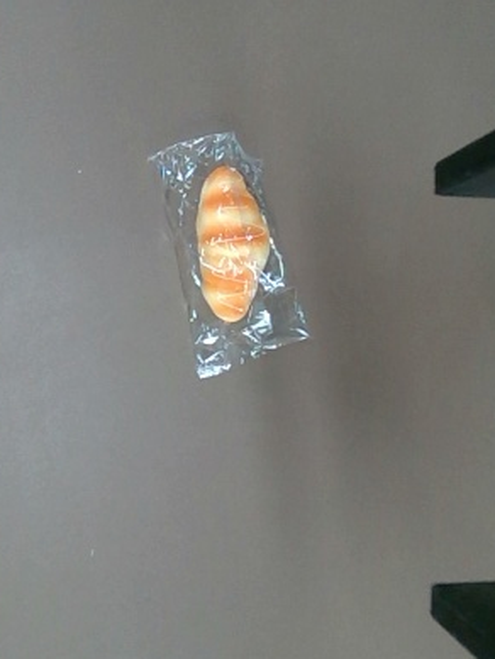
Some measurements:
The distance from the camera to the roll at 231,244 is 56.1 cm.
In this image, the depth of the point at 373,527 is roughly 59.9 cm.
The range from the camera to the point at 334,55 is 59.7 cm.
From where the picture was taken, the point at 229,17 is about 58.2 cm away.
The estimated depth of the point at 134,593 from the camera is 56.2 cm.
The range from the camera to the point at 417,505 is 60.7 cm.
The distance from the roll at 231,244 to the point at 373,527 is 28.5 cm.
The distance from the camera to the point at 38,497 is 54.7 cm.
